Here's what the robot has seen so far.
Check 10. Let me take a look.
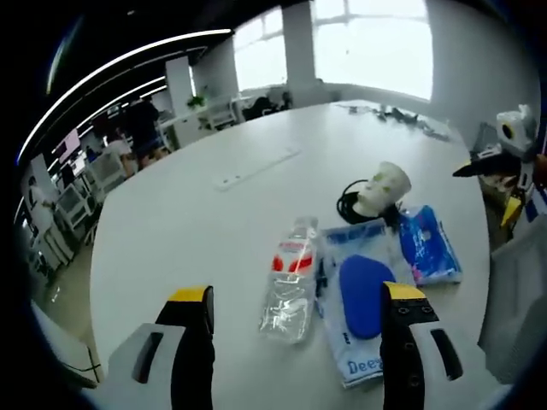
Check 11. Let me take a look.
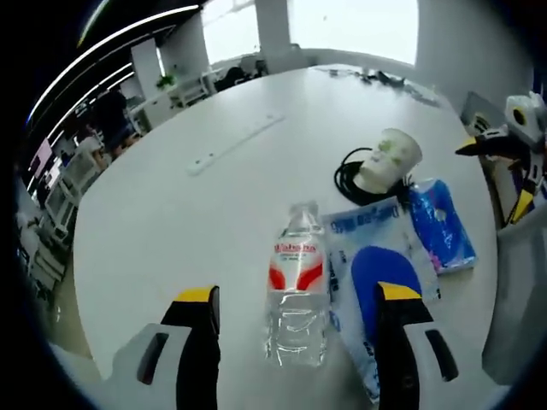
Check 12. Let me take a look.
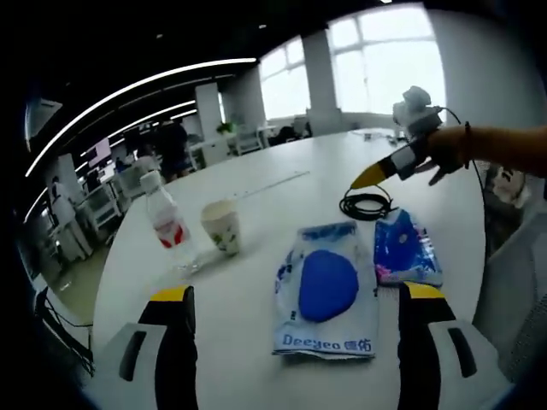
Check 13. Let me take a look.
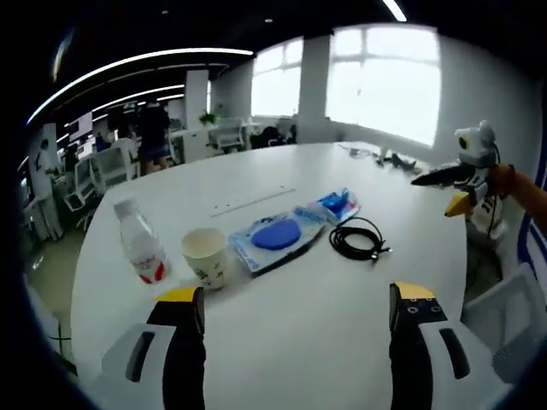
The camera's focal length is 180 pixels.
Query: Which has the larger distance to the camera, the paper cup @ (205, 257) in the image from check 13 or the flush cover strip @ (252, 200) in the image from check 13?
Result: the flush cover strip
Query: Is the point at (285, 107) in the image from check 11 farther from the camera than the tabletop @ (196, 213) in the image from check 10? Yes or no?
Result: yes
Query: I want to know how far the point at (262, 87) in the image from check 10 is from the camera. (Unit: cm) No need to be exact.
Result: 304 cm
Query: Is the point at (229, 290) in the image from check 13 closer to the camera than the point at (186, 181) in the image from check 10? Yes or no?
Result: yes
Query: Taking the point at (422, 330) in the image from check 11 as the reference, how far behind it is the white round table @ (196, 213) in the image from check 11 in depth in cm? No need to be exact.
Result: 20 cm
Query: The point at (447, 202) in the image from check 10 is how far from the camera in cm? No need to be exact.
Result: 31 cm
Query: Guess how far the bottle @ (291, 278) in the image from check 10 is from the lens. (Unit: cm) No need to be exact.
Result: 17 cm
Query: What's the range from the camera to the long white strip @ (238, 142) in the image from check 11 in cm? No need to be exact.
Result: 37 cm
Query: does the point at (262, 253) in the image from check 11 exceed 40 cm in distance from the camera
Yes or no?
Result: no
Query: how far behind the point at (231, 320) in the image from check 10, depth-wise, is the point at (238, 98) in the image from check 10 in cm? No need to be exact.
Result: 251 cm
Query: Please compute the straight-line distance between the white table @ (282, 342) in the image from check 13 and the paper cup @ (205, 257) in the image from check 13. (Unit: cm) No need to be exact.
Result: 15 cm
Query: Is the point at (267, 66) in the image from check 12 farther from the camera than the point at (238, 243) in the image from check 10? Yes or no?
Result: yes
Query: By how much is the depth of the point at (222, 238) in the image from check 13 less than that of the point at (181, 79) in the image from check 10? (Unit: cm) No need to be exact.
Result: 318 cm
